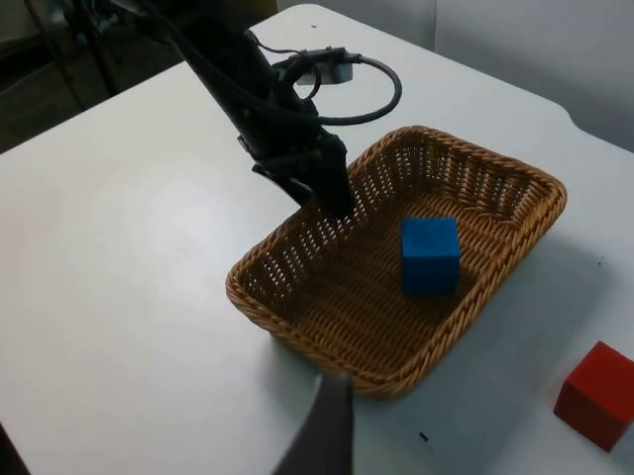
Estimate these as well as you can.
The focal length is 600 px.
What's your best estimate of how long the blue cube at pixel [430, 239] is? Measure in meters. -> I make the blue cube at pixel [430, 239] about 0.069 m.
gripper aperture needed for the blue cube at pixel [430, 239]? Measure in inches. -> 1.9 in
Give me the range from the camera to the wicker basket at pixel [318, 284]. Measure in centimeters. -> Looks like 58.6 cm.
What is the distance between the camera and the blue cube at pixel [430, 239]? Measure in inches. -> It's about 21.2 in away.
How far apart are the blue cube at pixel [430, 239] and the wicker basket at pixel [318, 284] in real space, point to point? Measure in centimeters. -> ~11.8 cm
